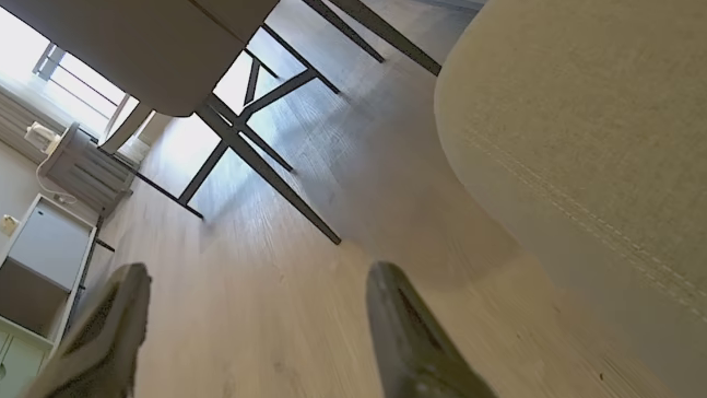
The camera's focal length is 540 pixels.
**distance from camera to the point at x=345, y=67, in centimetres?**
About 171.9 centimetres from the camera.

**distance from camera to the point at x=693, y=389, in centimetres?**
About 29.9 centimetres from the camera.

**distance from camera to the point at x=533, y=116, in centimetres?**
About 37.5 centimetres from the camera.

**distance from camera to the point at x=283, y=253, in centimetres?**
About 134.3 centimetres from the camera.

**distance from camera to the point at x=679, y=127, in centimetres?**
About 28.3 centimetres from the camera.

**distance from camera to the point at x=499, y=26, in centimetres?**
About 45.6 centimetres from the camera.

